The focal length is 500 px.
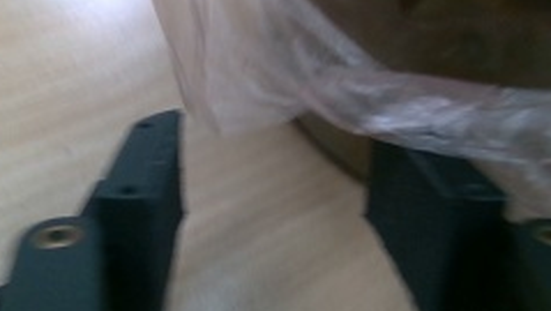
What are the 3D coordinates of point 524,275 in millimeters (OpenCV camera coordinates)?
(30, 15, 65)

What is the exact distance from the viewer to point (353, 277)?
0.415 feet

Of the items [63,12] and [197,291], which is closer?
[197,291]

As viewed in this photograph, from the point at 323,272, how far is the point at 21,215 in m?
0.08

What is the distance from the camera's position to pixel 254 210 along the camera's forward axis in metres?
0.13

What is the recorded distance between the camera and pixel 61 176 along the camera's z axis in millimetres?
130

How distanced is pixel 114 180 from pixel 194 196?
0.06 meters

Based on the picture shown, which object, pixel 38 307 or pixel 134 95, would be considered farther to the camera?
pixel 134 95

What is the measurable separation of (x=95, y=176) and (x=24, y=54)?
0.05 metres

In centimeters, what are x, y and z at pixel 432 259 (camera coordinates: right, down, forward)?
(2.3, 1.5, 7.8)

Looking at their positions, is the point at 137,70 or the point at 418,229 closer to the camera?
the point at 418,229

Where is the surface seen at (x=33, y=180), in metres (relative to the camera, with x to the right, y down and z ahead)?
(-0.064, 0.007, 0.128)

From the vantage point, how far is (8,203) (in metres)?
0.12

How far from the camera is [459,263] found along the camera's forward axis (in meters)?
0.07

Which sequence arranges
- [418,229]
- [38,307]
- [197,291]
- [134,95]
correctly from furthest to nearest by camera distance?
[134,95] > [197,291] > [418,229] > [38,307]

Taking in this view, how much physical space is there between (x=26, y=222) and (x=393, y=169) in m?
0.09

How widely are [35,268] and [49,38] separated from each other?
4.62 inches

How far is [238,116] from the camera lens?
4.90 inches

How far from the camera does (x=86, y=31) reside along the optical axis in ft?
0.52

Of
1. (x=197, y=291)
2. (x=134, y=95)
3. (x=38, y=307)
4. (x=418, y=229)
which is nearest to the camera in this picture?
(x=38, y=307)

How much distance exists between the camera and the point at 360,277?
127 millimetres

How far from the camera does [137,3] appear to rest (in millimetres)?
169
